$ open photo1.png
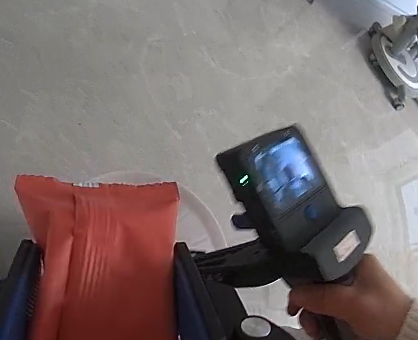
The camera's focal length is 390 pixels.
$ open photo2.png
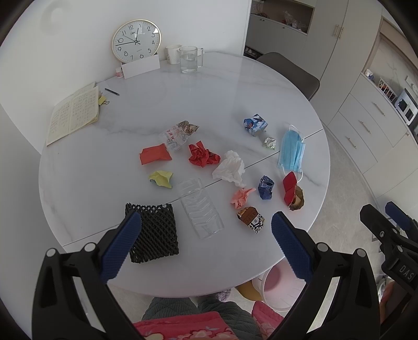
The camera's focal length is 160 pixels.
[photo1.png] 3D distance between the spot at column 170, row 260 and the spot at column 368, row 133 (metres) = 1.736
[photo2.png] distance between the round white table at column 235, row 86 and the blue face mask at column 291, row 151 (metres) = 0.376
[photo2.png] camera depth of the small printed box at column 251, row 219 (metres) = 0.325
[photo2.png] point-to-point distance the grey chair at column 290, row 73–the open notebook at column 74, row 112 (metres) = 1.094
